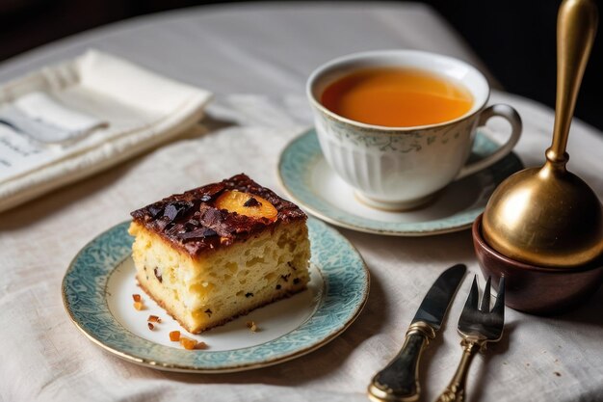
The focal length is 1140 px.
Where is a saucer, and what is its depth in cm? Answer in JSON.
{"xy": [367, 219], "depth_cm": 66.1}
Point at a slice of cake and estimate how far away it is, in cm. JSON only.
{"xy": [220, 252], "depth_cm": 57.8}
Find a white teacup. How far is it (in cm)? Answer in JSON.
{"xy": [405, 148], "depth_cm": 65.4}
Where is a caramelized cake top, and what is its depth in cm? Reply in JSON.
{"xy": [212, 219], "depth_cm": 58.9}
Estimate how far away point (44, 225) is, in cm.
68.6
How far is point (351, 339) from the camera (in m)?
0.581
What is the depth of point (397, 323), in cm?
59.1
